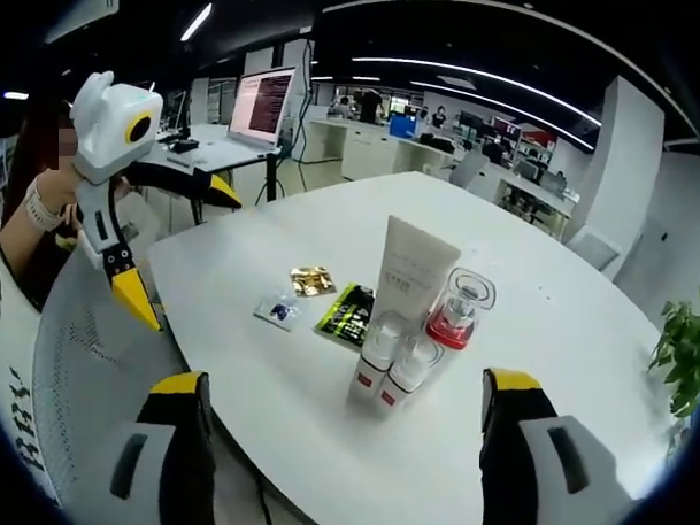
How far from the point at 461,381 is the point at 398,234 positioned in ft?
0.736

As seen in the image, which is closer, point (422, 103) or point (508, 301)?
point (508, 301)

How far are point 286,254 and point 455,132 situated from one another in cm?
494.9

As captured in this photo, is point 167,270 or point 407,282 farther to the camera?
point 167,270

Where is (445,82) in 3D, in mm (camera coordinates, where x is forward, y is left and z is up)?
(3895, -2072, 3923)

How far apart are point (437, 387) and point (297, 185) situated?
270.4 centimetres

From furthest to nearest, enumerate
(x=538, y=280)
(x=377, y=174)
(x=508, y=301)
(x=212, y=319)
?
(x=377, y=174)
(x=538, y=280)
(x=508, y=301)
(x=212, y=319)

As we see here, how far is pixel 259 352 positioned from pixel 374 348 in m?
0.160

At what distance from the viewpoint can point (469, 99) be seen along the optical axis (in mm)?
3867

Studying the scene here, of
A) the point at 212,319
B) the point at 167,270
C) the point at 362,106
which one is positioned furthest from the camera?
the point at 362,106

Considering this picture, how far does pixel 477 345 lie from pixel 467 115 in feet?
16.503

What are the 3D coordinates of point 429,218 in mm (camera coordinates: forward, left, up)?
(664, -227, 126)

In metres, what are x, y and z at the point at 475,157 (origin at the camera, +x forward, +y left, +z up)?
(1.816, -1.115, 0.936)

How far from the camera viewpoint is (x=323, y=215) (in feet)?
1.925

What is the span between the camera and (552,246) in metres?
0.715

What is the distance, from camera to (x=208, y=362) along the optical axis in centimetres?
24.2

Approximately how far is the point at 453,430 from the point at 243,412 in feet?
0.768

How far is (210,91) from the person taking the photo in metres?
3.600

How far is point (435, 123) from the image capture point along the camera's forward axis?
437.3cm

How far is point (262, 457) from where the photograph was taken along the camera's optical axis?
168mm

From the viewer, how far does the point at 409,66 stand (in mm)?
3880

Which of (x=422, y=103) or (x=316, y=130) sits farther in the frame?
(x=422, y=103)

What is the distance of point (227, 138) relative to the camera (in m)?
0.715
